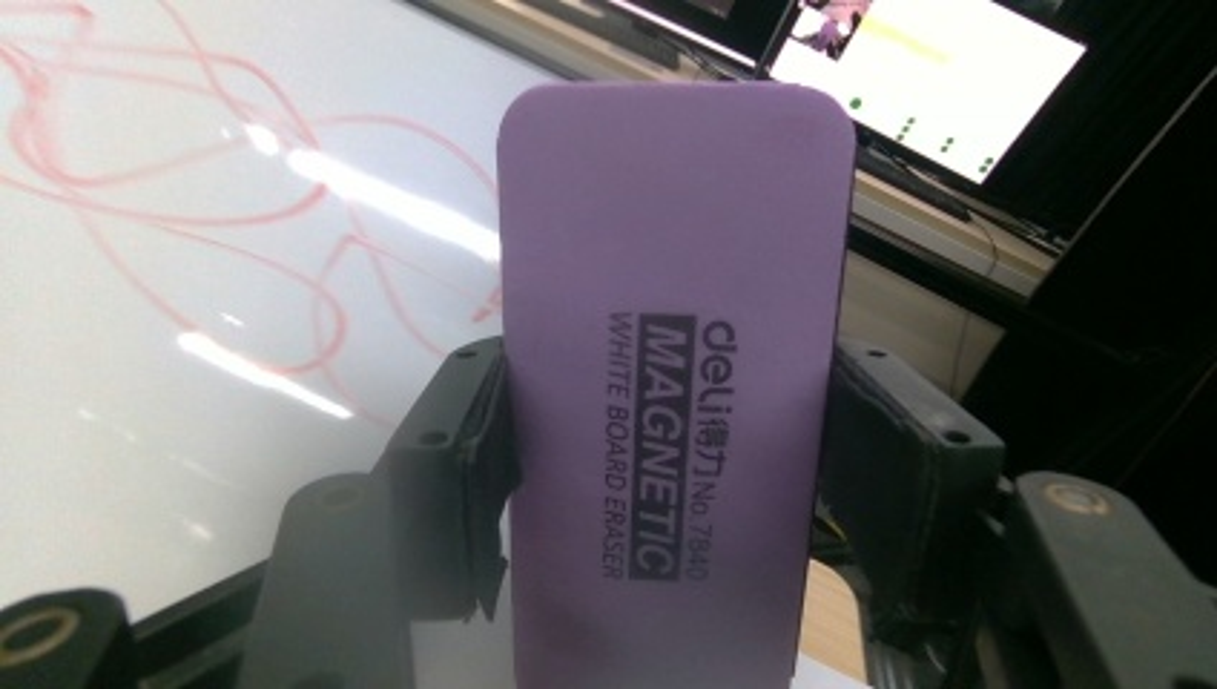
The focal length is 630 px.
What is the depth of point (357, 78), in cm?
16.3
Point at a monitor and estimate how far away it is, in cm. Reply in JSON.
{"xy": [940, 70], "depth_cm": 141.1}
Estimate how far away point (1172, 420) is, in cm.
95.2
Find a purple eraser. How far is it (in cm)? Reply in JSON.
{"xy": [678, 182], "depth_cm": 8.1}
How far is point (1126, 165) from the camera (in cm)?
154.8
